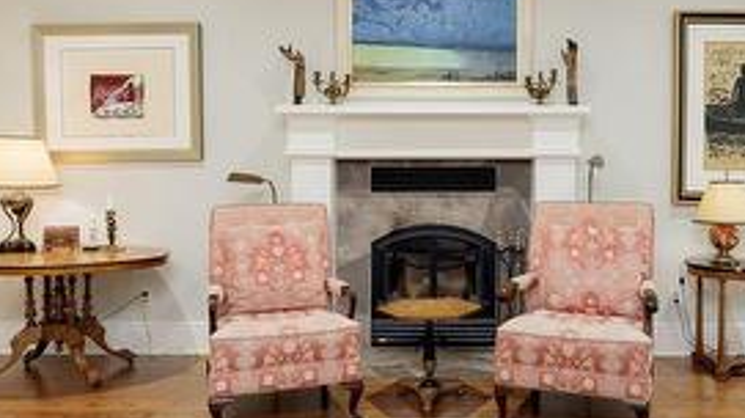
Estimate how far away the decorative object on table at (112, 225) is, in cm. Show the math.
Opposite edges: (110, 201), (112, 249)
True size ~ 29.9 cm
Apparent size = sqrt((112 - 110)**2 + (249 - 201)**2) = 48 px
Focal length ~ 680 px
Distance = focal length * true size / apparent size = 680 * 29.9 / 48 = 423.6 cm
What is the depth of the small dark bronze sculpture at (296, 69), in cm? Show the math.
Opposite edges: (288, 43), (304, 102)
True size ~ 39.2 cm
Apparent size = sqrt((304 - 288)**2 + (102 - 43)**2) = 61 px
Distance = focal length * true size / apparent size = 680 * 39.2 / 61 = 437.0 cm
